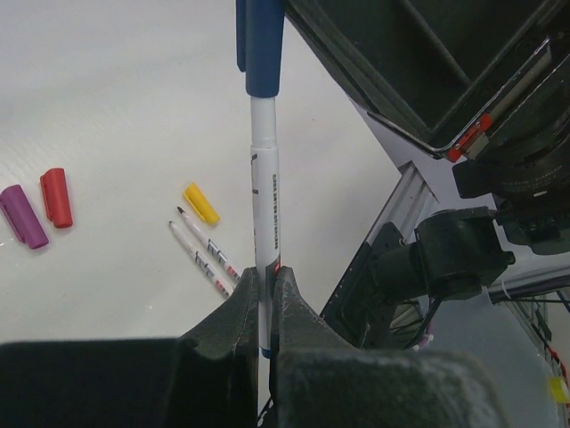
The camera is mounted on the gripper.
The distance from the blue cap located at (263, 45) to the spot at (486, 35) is 8 cm.
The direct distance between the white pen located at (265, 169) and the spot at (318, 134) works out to 40 cm.
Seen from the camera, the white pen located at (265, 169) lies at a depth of 11 cm.
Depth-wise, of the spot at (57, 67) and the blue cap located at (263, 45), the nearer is the blue cap located at (263, 45).
